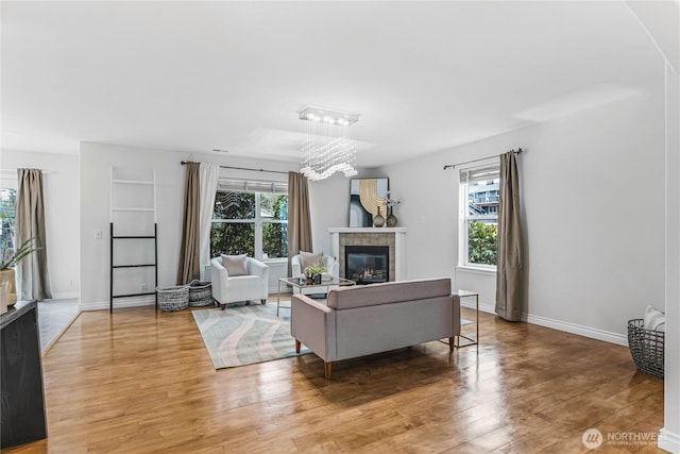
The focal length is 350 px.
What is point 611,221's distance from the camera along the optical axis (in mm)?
3660

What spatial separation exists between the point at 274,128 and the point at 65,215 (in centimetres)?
445

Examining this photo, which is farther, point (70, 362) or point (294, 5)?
point (70, 362)

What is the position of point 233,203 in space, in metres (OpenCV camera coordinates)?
(-1.97, -0.43, 6.39)

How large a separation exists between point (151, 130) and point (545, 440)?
5.16 m

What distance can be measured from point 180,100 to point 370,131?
92.1 inches

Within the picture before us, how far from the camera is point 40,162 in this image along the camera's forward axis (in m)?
5.96

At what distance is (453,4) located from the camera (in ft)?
6.60

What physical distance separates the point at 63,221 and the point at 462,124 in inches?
267

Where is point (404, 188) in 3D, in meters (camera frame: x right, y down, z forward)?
(1.24, -0.73, 6.68)

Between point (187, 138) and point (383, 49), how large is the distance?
3.56 m

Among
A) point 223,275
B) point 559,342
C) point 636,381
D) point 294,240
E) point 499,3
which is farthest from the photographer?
point 294,240

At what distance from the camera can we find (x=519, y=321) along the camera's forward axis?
451 centimetres

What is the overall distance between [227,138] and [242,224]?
6.22 feet

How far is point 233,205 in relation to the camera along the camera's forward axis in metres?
6.39

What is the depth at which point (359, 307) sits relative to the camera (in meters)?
2.88

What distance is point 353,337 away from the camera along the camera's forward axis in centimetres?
284

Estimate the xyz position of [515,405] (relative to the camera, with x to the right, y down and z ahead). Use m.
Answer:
(1.21, 1.23, 2.38)

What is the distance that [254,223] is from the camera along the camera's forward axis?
6.55 metres

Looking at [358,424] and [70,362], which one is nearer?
[358,424]

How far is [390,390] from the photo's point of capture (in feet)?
8.59

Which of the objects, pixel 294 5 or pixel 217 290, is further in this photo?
pixel 217 290

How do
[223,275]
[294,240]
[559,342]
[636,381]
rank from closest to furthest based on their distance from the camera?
[636,381] < [559,342] < [223,275] < [294,240]
